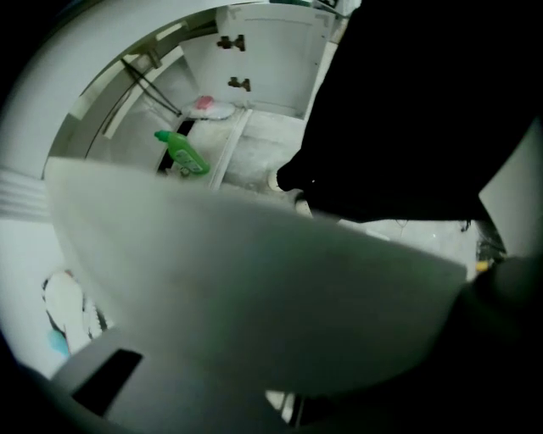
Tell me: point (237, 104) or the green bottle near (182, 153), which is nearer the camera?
That's the green bottle near (182, 153).
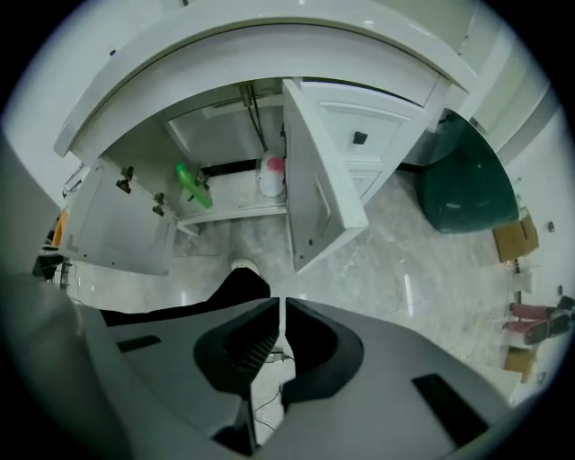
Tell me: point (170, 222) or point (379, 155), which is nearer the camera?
That's point (379, 155).
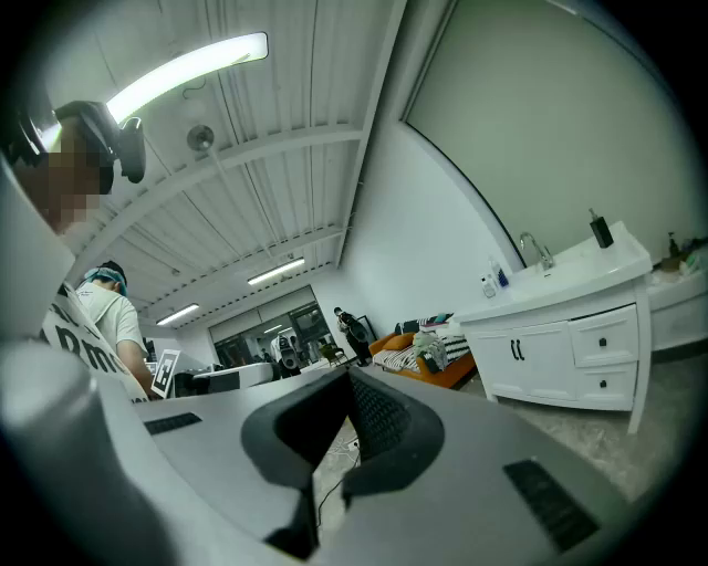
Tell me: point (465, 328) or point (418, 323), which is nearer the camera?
That's point (465, 328).
